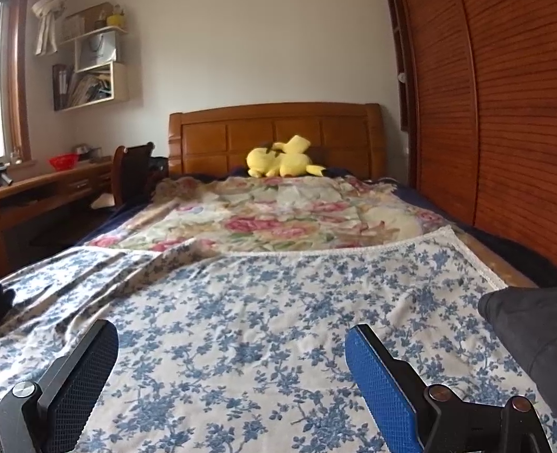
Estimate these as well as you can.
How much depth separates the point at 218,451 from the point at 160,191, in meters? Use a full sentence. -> Subtracting the depth of the point at 218,451 from that of the point at 160,191 gives 1.45m.
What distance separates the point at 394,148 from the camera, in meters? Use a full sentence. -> From where the picture was taken, the point at 394,148 is about 2.11m away.
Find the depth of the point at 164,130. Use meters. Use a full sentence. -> The photo places the point at 164,130 at a depth of 2.14m.
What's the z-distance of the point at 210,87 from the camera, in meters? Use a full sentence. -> The z-distance from the camera to the point at 210,87 is 2.05m.
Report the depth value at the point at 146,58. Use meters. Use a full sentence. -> From the viewpoint of this photo, the point at 146,58 is 1.98m away.
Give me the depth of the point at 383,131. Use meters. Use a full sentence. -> Along the camera's viewing axis, the point at 383,131 is 2.03m out.
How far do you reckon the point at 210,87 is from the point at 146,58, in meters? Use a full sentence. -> From the point at 210,87 to the point at 146,58 it is 0.56m.
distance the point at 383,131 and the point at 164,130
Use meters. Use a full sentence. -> Between the point at 383,131 and the point at 164,130, the distance is 1.53m.
